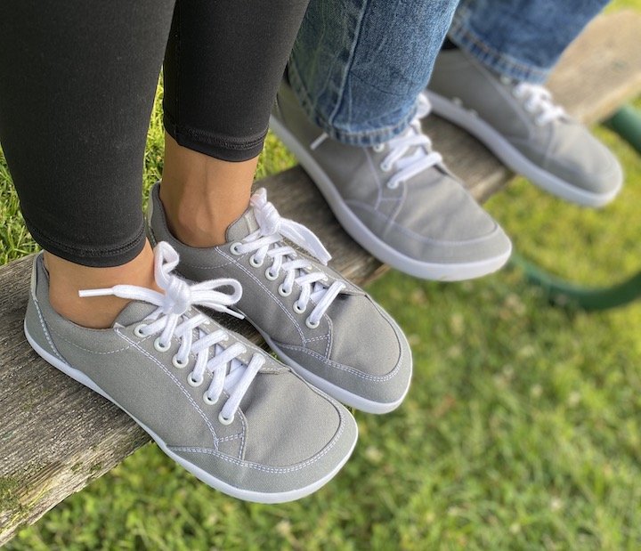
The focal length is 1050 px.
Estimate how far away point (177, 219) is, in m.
0.727
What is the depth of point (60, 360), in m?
0.681
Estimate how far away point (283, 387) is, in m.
0.694
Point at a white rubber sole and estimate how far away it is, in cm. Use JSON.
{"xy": [182, 460], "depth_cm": 67.9}
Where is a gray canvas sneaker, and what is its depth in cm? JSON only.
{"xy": [198, 387], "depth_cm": 67.7}
